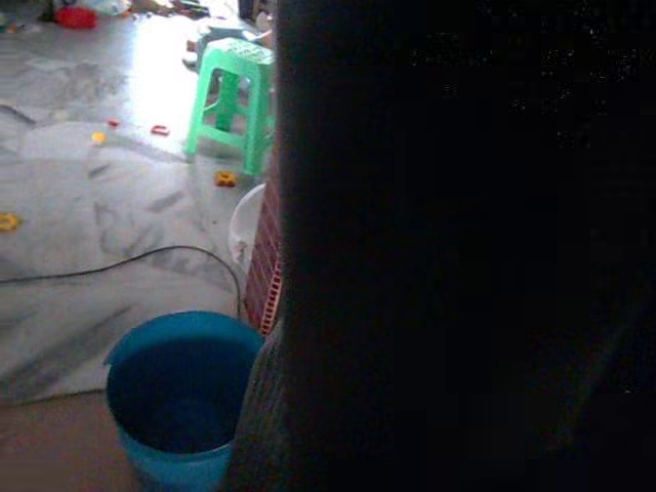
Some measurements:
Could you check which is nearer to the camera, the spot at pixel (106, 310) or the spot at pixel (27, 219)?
Pretty sure it's the spot at pixel (106, 310).
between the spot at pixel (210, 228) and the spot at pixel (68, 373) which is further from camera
The spot at pixel (210, 228).
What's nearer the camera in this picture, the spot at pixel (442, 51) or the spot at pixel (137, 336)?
The spot at pixel (442, 51), by the look of it.
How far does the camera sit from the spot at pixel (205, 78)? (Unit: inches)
Roughly 57.0 inches.
